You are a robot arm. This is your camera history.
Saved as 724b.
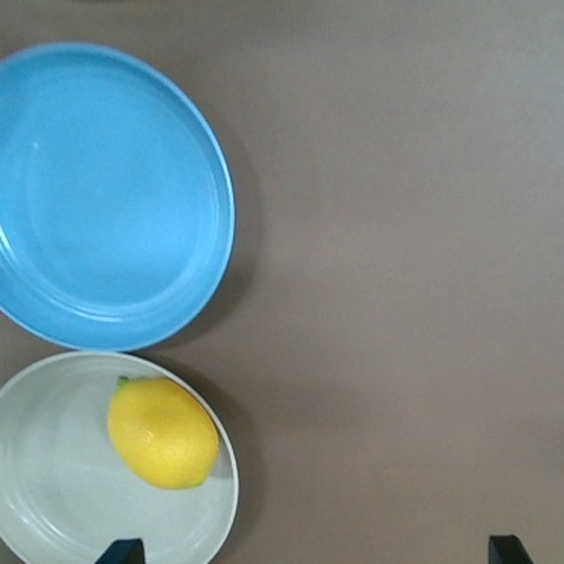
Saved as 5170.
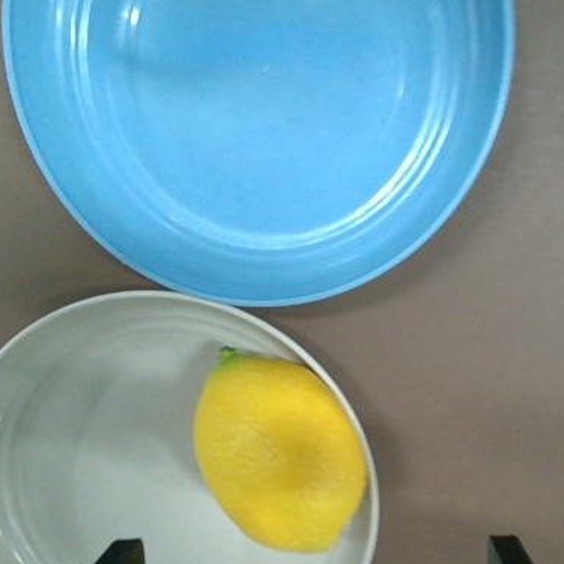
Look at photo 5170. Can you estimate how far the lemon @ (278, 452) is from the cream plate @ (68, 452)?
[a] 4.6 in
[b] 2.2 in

a

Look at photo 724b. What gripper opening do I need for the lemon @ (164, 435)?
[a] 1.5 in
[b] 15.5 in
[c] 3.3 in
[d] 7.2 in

c

